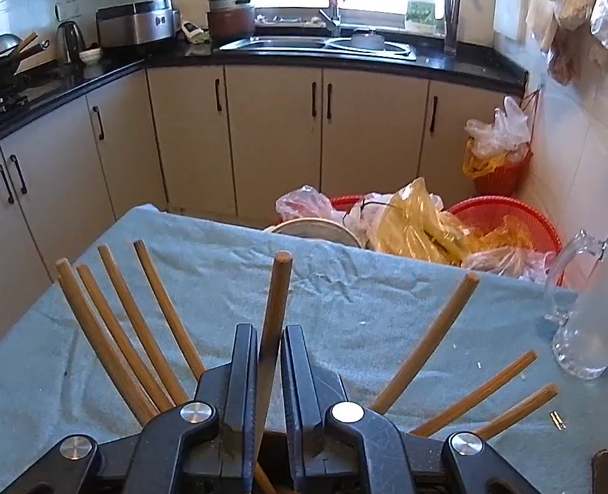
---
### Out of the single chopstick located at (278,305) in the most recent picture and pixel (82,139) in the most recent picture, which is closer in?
single chopstick located at (278,305) in the most recent picture

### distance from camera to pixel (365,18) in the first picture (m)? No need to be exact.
1.6

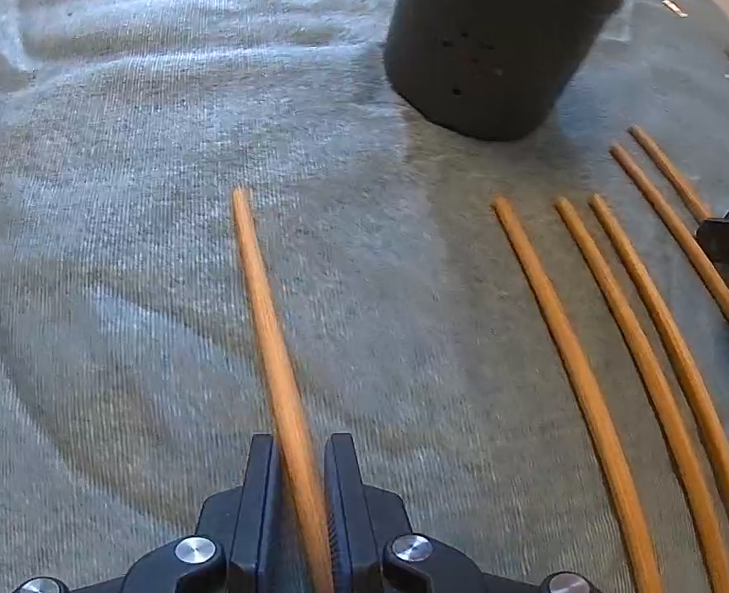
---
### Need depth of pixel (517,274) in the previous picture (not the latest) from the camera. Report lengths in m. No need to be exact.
0.7

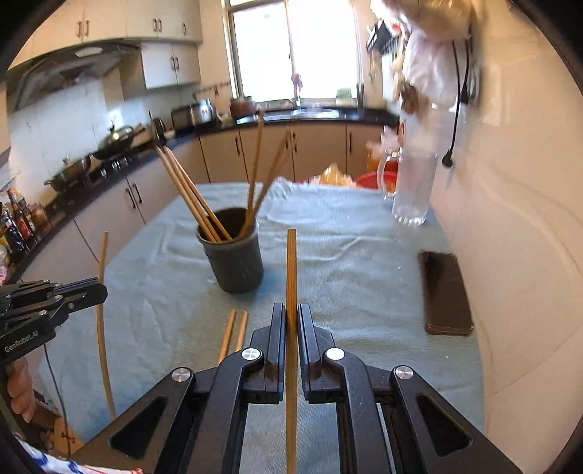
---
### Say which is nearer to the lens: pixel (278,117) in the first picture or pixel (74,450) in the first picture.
pixel (74,450) in the first picture

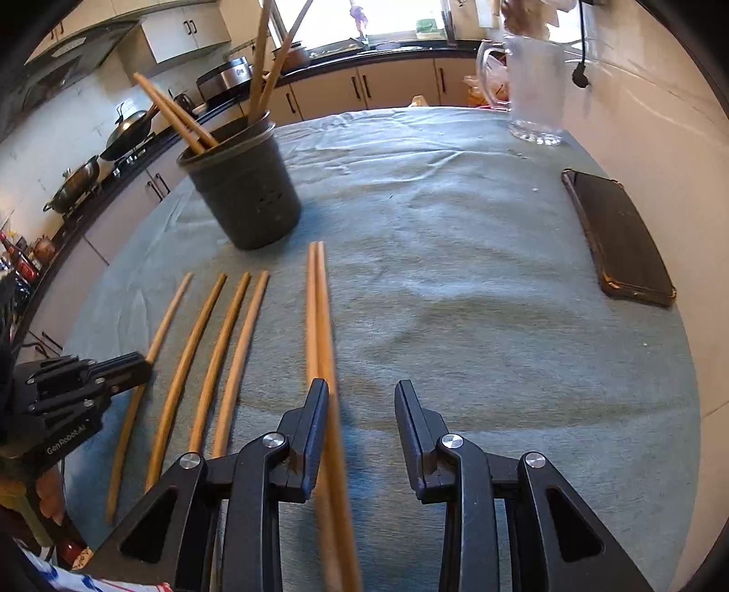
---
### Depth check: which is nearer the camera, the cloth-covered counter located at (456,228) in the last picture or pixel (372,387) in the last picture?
pixel (372,387) in the last picture

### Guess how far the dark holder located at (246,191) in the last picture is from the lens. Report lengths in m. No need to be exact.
0.2

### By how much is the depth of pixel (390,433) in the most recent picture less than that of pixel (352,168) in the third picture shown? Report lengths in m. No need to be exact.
1.3

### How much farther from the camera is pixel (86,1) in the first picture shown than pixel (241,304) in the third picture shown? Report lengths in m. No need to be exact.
1.1

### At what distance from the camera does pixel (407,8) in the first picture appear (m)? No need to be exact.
1.5

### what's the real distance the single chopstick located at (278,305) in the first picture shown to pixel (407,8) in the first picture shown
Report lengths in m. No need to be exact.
1.8

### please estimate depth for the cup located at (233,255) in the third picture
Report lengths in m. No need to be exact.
0.3

